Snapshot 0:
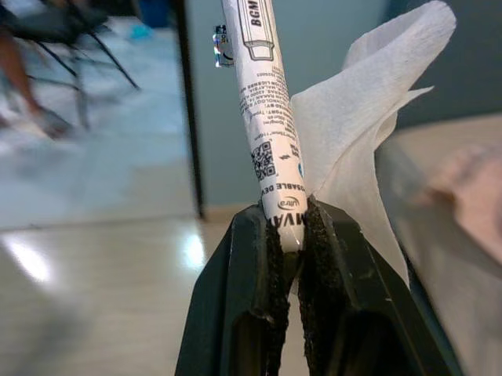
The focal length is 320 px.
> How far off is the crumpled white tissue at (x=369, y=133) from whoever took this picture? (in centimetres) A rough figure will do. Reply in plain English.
I'd say 12cm.
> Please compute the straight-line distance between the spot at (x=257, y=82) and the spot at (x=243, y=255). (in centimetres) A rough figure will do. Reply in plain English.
About 6cm.
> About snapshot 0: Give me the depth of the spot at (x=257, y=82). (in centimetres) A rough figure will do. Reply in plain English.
10cm from the camera.
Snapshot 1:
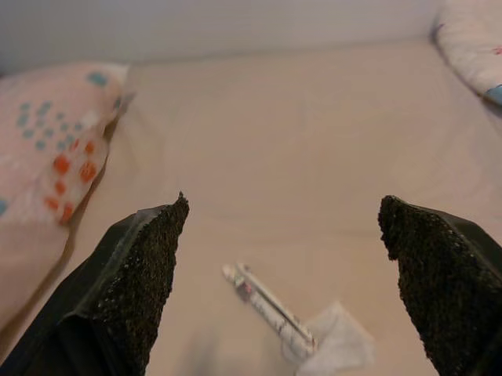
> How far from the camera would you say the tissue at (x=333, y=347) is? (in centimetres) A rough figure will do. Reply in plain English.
It's roughly 34cm from the lens.
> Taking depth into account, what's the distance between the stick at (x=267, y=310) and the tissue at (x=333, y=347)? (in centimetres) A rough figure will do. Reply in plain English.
The distance is about 8cm.
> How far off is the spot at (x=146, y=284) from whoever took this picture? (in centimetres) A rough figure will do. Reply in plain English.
Approximately 8cm.
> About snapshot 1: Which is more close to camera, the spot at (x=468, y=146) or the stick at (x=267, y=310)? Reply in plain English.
The stick at (x=267, y=310) is closer to the camera.
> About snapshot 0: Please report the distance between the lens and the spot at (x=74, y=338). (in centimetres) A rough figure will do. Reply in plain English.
Approximately 78cm.
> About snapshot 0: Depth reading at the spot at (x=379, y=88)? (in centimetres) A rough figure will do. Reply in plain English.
Looks like 12cm.
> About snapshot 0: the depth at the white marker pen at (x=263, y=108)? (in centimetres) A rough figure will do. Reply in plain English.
Around 10cm.
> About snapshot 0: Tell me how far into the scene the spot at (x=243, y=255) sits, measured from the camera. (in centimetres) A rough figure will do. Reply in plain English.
Roughly 7cm from the viewpoint.
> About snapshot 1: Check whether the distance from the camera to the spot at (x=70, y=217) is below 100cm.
Yes
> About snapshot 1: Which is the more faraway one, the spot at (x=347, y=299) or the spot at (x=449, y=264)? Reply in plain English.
The spot at (x=347, y=299) is deeper.
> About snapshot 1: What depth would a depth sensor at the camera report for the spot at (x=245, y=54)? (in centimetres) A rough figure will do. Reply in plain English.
Roughly 91cm from the viewpoint.
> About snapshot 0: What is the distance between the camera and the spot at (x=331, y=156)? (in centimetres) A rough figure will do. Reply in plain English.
It's 11cm away.
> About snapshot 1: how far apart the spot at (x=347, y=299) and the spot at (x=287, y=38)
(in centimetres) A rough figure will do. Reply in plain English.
approx 74cm
